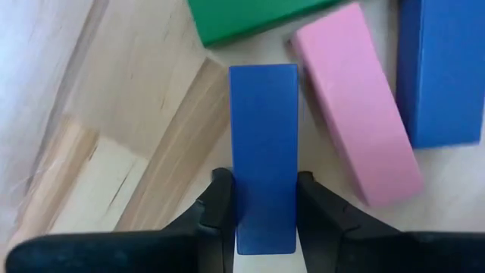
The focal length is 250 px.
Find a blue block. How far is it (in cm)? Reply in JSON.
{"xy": [263, 83], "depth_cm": 8.4}
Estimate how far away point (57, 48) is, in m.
0.101
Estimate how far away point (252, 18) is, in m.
0.082
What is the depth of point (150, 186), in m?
0.112
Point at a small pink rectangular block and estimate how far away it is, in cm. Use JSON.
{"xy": [332, 42], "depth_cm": 8.3}
